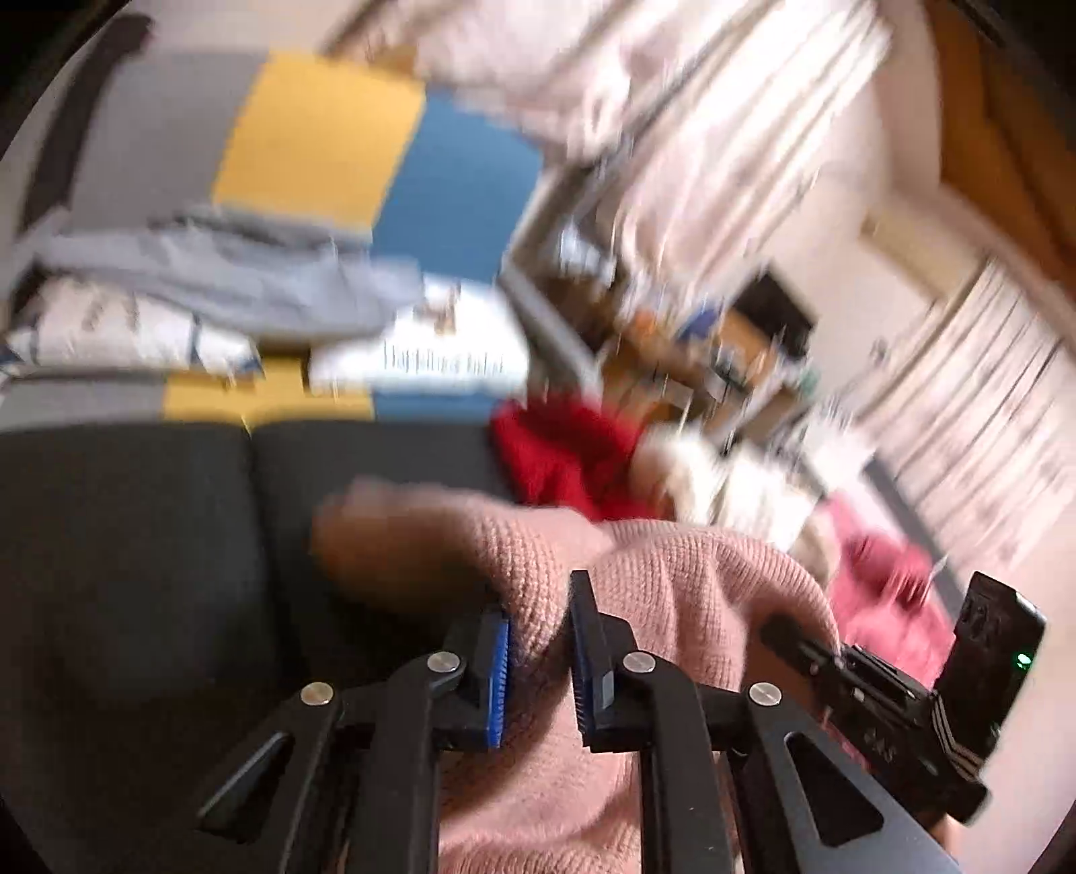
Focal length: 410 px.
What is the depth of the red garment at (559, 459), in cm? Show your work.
Real span ≈ 14.9 cm
Edge pixels: (503, 463), (632, 454)
Span in pixels = √((632 − 503)² + (463 − 454)²) = 129 px
Distance from the camera = focal length × real span / span in pixels = 410 × 14.9 / 129 = 47.4 cm
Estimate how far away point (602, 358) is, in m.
1.414
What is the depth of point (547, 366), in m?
1.001
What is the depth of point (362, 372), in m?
0.702
